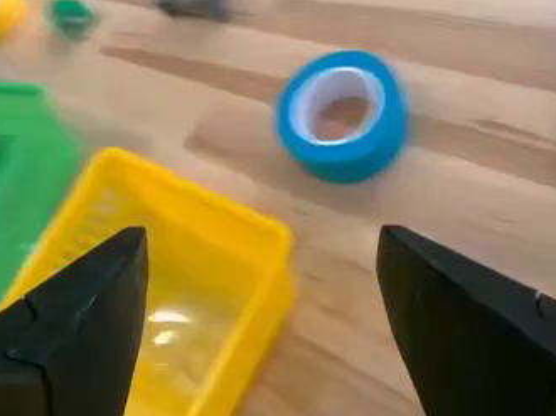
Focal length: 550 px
<question>Is the gripper located left or right of the blue tape roll in the camera view?
A: left B: right</question>
<answer>A</answer>
<question>Which is it in the photo: is the blue tape roll to the left or to the right of the yellow bin seen at (221, 285)?
A: left B: right</question>
<answer>B</answer>
<question>Which vertical direction in the frame gets the yellow bin seen at (221, 285) over to the blue tape roll?
A: up B: down</question>
<answer>A</answer>
